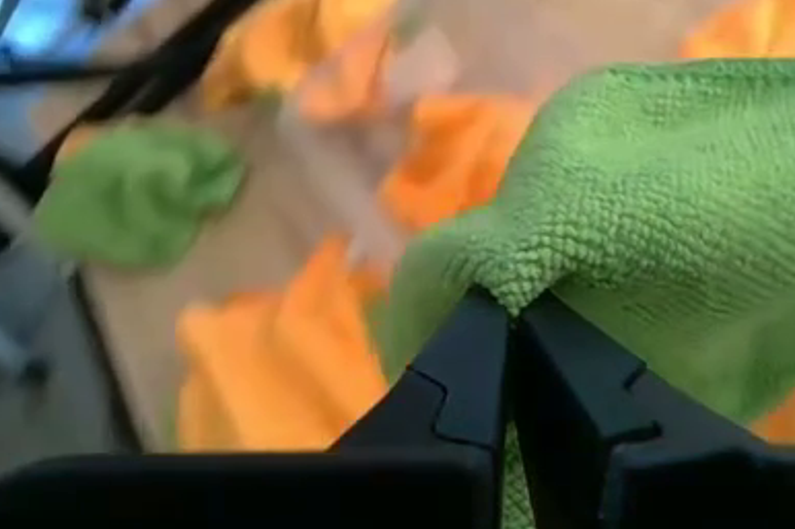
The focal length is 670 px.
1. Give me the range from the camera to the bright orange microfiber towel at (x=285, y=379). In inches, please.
20.9 inches
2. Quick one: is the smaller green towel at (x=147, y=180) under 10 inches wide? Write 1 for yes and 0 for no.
1
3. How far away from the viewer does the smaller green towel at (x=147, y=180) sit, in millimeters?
655 millimeters
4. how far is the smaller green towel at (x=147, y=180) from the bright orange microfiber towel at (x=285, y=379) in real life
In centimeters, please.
26.4 centimeters
